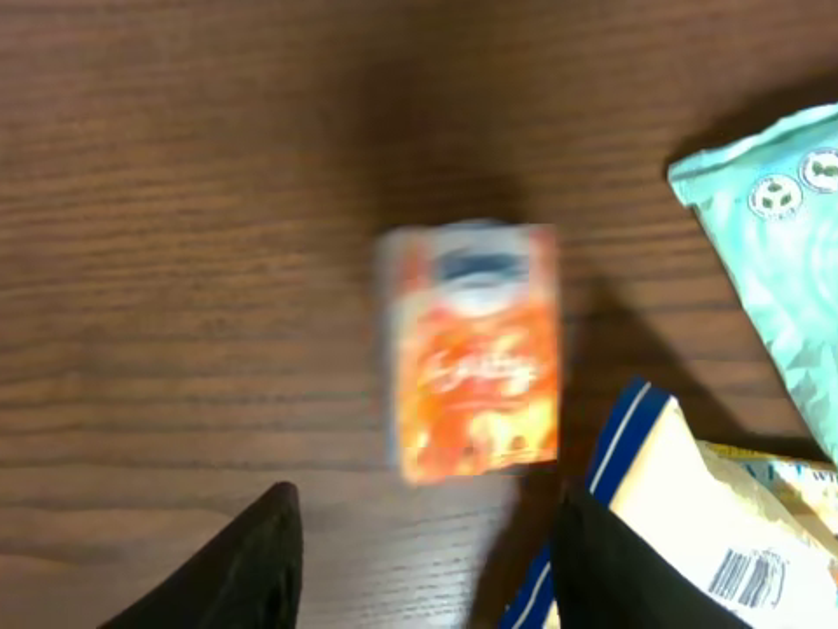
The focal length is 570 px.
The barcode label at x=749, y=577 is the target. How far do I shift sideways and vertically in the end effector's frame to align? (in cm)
8.9 cm to the right and 5.7 cm down
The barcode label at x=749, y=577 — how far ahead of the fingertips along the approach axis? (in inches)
1.3 in
